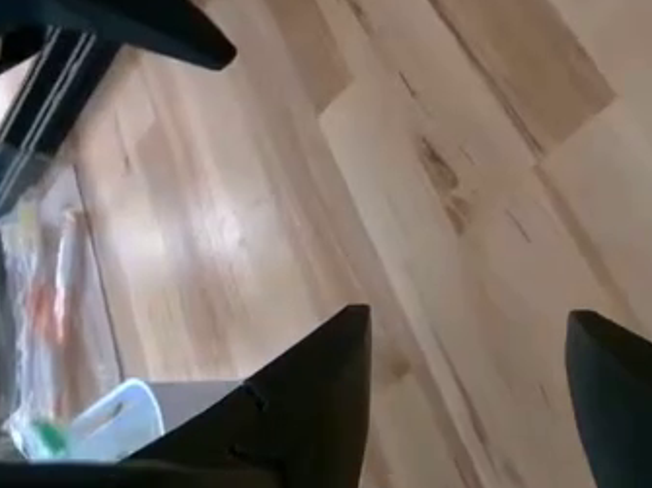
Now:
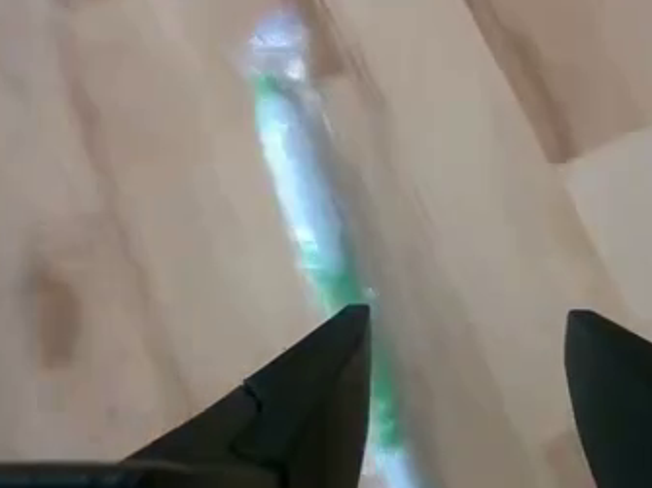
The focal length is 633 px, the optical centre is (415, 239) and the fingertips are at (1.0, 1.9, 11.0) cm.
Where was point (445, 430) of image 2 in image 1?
out of view
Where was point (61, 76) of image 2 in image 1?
[557, 215]
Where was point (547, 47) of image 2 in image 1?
out of view
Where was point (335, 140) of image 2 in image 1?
out of view
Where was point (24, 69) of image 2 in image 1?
[521, 213]
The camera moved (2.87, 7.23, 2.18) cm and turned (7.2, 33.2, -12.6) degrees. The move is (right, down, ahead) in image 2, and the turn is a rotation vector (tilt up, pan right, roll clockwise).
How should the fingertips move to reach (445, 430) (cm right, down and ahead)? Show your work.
Match in image 1: out of view, so can't triangulate
Depth by eye ≈ 17.2 cm
Right of the camera = (x − centre x) × depth ÷ focal length = (445 − 415) × 17.2 ÷ 633 = 0.8 cm
Down from the camera = (y − centre y) × depth ÷ focal length = (430 − 239) × 17.2 ÷ 633 = 5.2 cm
Offset = (right, down, depth) − fingertips = (0.8, 5.2, 17.2) − (1.0, 1.9, 11.0) = (-0.2, 3.3, 6.2) cm
Between the fingers? no
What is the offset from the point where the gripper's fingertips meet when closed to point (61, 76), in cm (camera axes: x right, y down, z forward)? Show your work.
Match in image 1: (557, 215)
Lens distortion: small
With the camera's turn undone = (557, 215) rotated by (-7.2, -33.2, 12.6) degrees = (173, 287)
Shift in y = 287 − 76 = 211 px
Pixels from centre = 287 − 239 = 48 px
Depth = (focal length × move down − pixels from centre × move ahead) ÷ shift = (633 × 7.23 − 48 × 2.18) ÷ 211 = (4576.59 − 104.64) ÷ 211 = 4471.95 ÷ 211 = 21.2 cm
Right of the camera = (x − centre x) × depth ÷ focal length = (61 − 415) × 21.2 ÷ 633 = -11.9 cm
Down from the camera = (y − centre y) × depth ÷ focal length = (76 − 239) × 21.2 ÷ 633 = -5.5 cm
Offset = (right, down, depth) − fingertips = (-11.9, -5.5, 21.2) − (1.0, 1.9, 11.0) = (-12.9, -7.4, 10.2) cm
Between the fingers? no
